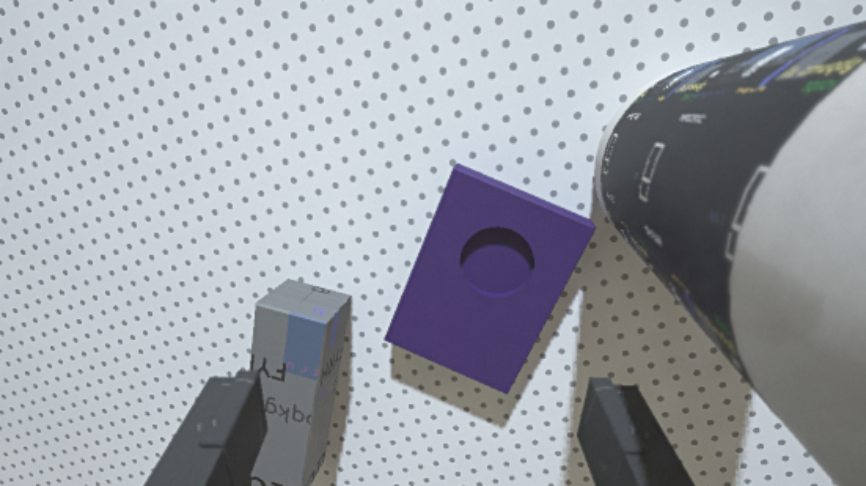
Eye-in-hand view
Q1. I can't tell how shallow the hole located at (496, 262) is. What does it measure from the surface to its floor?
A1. about 5 mm

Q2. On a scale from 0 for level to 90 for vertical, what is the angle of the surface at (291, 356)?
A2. about 0 degrees

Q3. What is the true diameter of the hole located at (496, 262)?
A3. about 28 mm

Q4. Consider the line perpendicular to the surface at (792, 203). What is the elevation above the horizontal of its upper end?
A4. about 0 degrees

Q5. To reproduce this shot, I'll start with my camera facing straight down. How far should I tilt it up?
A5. about 17 degrees

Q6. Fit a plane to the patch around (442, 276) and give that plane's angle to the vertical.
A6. about 90 degrees

